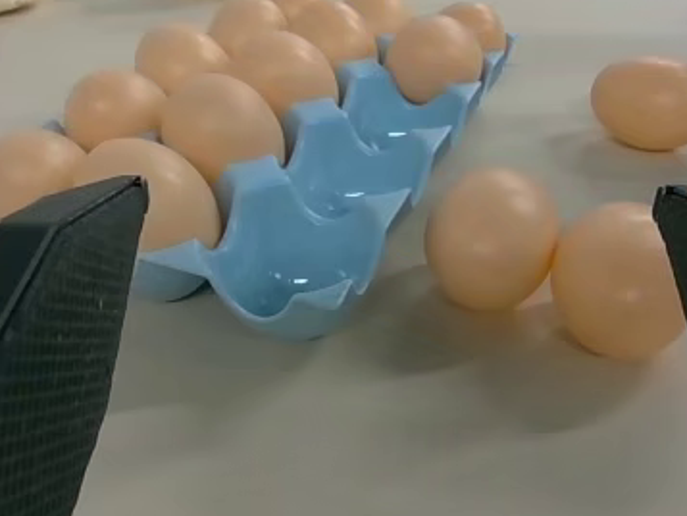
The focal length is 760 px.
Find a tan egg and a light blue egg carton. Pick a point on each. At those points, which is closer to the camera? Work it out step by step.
Tan egg: at (612, 282), depth: about 19.4 cm
Light blue egg carton: at (293, 262), depth: about 22.3 cm
Comparison: 19.4 < 22.3
Answer: tan egg
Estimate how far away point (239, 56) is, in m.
0.307
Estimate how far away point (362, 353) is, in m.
0.212
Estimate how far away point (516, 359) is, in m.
0.208
